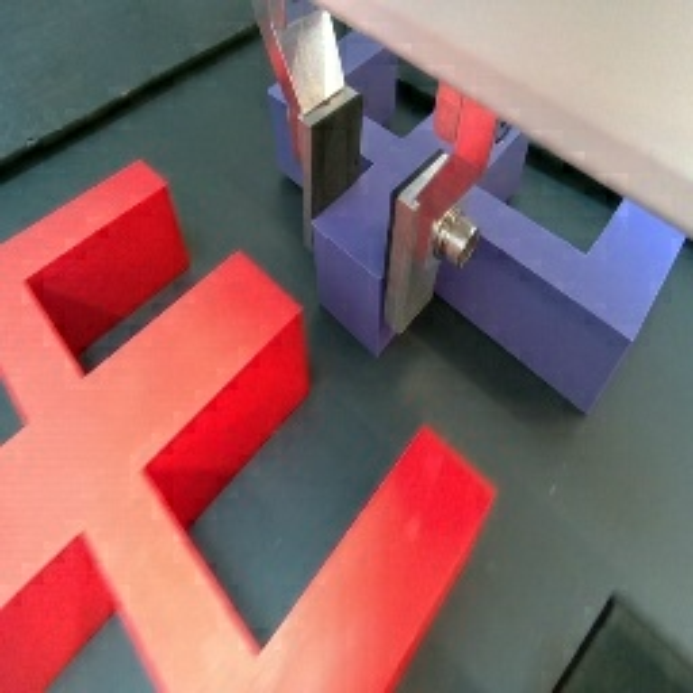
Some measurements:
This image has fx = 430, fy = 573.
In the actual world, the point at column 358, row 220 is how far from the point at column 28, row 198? 0.169 m
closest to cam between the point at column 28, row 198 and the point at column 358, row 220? the point at column 358, row 220
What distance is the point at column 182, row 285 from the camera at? 0.173 m
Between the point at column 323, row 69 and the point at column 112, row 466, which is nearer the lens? the point at column 112, row 466
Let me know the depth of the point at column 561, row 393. 0.142 m
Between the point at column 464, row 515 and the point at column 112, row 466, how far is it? 0.081 m
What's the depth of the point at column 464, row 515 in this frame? 0.091 m
